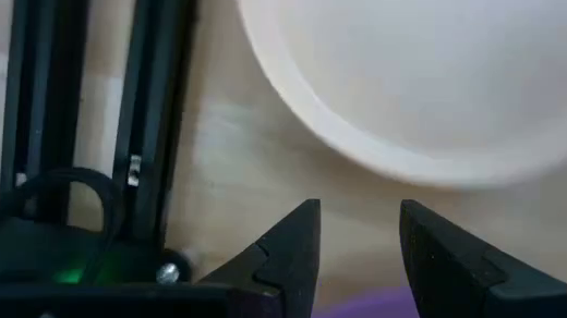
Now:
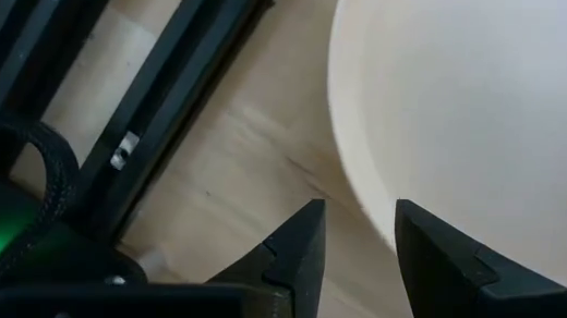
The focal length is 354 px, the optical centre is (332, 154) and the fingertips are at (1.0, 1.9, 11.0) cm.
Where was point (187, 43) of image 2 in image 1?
[146, 74]
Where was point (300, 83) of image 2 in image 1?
[245, 70]
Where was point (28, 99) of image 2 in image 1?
[58, 159]
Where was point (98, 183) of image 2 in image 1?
[127, 201]
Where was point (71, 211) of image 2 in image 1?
[117, 230]
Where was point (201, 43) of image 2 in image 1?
[155, 69]
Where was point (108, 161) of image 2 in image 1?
[126, 183]
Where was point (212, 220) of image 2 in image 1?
[226, 203]
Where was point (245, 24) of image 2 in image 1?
[183, 43]
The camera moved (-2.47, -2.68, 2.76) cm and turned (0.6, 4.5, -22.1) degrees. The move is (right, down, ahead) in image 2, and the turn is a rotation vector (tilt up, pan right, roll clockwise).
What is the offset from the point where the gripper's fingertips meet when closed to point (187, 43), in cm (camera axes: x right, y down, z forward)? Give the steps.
In image 1: (146, 74)
Lens distortion: small
Corrected for the turn = (146, 74) rotated by (-0.6, -4.5, 22.1) degrees = (156, 3)
Parallax in y = 3 - 43 = -40 px
Pixels from centre = 3 - 154 = -151 px
Depth = (focal length × move down - pixels from centre × move ahead) / parallax = (354 × (-2.68) - (-151) × 2.76) / (-40) = (-948.72 - (-416.76)) / (-40) = -531.96 / (-40) = 13.3 cm
Right of the camera = (x - centre x) × depth / focal length = (187 - 332) × 13.3 / 354 = -5.4 cm
Down from the camera = (y - centre y) × depth / focal length = (43 - 154) × 13.3 / 354 = -4.2 cm
From the fingertips = (right, down, depth) - fingertips = (-5.4, -4.2, 13.3) - (1.0, 1.9, 11.0) = (-6.4, -6.1, 2.3) cm
Between the fingers? no
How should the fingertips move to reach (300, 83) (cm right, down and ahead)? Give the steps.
In image 1: (245, 70)
Lens distortion: small
Corrected for the turn = (245, 70) rotated by (-0.6, -4.5, 22.1) degrees = (254, 40)
Parallax in x = 254 - 300 = -46 px
Pixels from centre = 254 - 332 = -78 px
Depth = (focal length × move right - pixels from centre × move ahead) / parallax = (354 × (-2.47) - (-78) × 2.76) / (-46) = (-874.38 - (-215.28)) / (-46) = -659.1 / (-46) = 14.3 cm
Right of the camera = (x - centre x) × depth / focal length = (300 - 332) × 14.3 / 354 = -1.3 cm
Down from the camera = (y - centre y) × depth / focal length = (83 - 154) × 14.3 / 354 = -2.9 cm
From the fingertips = (right, down, depth) - fingertips = (-1.3, -2.9, 14.3) - (1.0, 1.9, 11.0) = (-2.3, -4.8, 3.3) cm
Between the fingers? no
